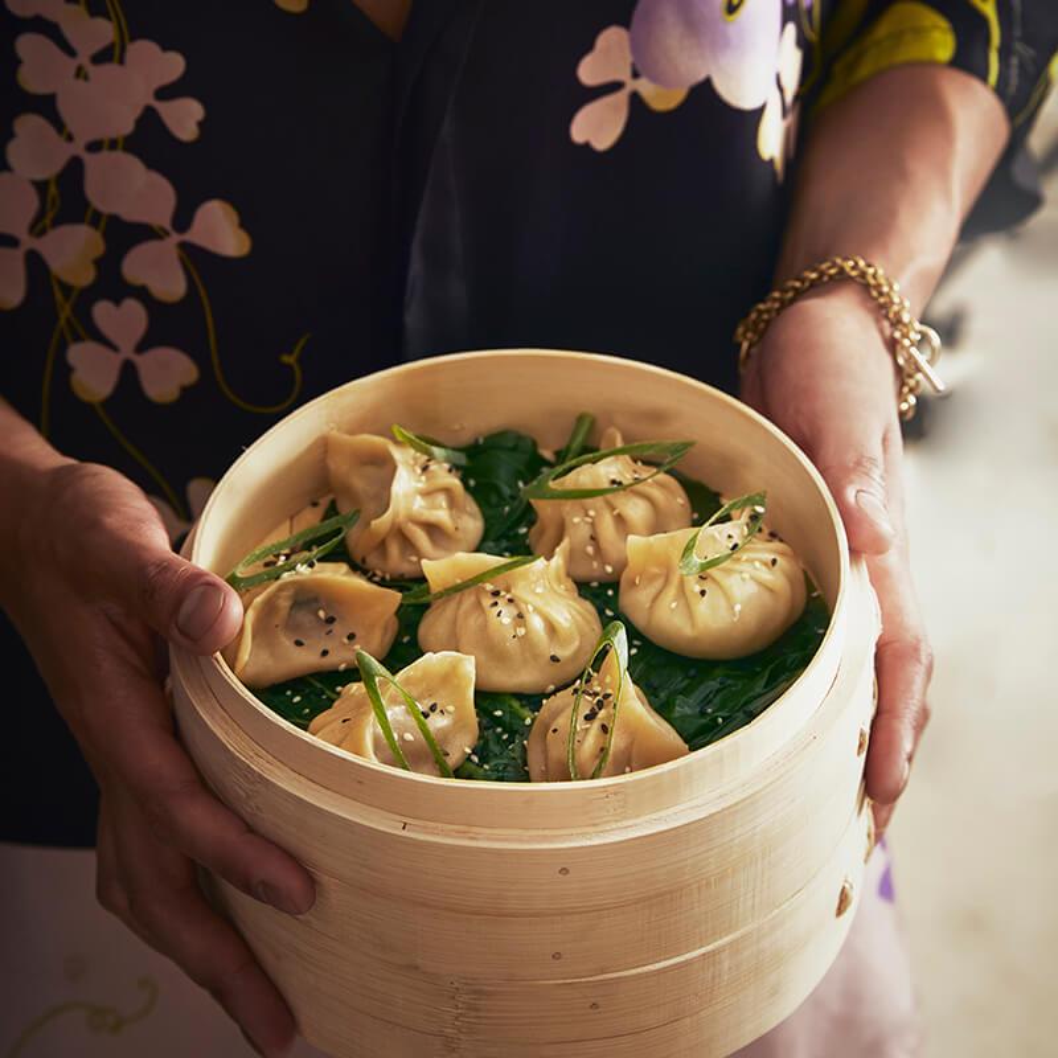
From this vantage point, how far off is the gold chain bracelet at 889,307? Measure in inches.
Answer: It's roughly 32.3 inches from the lens.
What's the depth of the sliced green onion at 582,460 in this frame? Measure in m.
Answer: The depth is 0.760 metres.
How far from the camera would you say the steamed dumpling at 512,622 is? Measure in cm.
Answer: 70.5 centimetres, roughly.
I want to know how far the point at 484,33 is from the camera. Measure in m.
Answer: Around 0.765 metres.
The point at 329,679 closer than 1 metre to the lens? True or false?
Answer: True
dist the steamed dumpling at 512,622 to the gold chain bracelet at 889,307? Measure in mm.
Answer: 217 millimetres or so.
